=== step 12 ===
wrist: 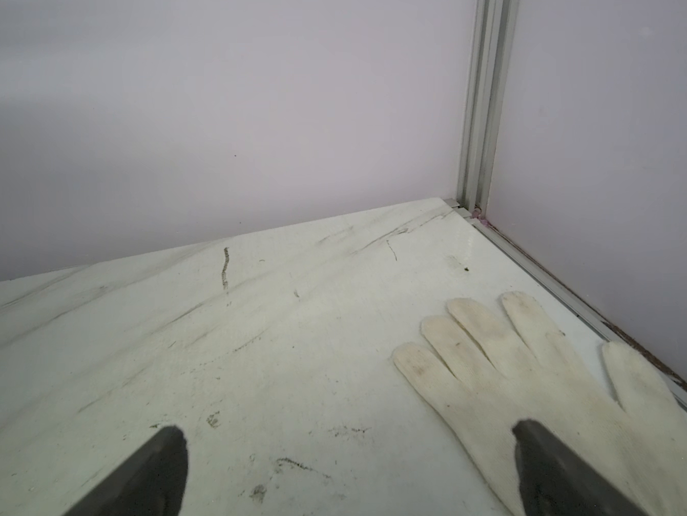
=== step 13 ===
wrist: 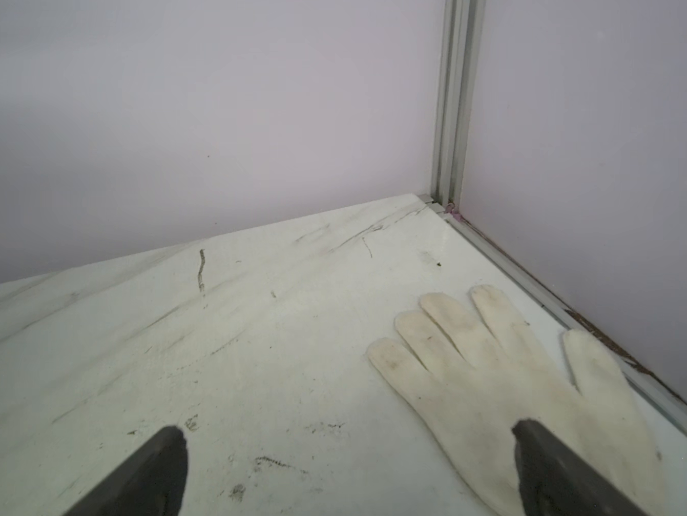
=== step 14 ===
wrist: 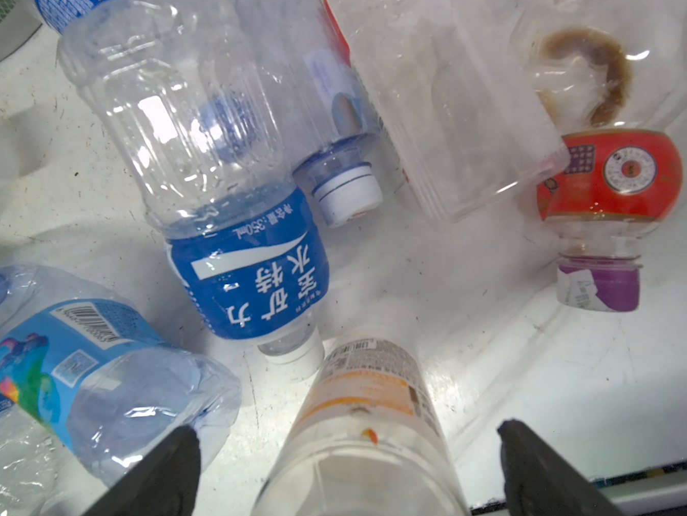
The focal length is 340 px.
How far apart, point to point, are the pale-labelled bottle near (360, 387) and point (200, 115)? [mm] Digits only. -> 103
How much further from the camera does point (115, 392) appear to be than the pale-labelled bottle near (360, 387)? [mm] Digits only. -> 20
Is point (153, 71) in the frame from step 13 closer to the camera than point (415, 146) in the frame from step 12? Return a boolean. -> true
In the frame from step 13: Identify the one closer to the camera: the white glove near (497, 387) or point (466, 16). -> white glove near (497, 387)
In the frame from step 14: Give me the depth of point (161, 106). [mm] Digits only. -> 115
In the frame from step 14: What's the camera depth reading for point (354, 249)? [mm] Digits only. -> 202
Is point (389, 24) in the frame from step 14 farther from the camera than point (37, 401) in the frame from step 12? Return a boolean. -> false
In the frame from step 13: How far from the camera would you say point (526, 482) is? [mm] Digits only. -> 89
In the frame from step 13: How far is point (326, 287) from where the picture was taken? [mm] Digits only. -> 328
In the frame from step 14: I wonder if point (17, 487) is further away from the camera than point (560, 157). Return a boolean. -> true
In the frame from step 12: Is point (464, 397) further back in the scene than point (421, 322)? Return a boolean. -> false
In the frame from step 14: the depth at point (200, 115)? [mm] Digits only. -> 119
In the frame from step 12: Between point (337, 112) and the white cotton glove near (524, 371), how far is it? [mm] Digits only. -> 305
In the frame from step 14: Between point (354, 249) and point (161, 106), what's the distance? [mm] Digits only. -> 119
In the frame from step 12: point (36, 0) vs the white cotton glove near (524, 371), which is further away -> point (36, 0)
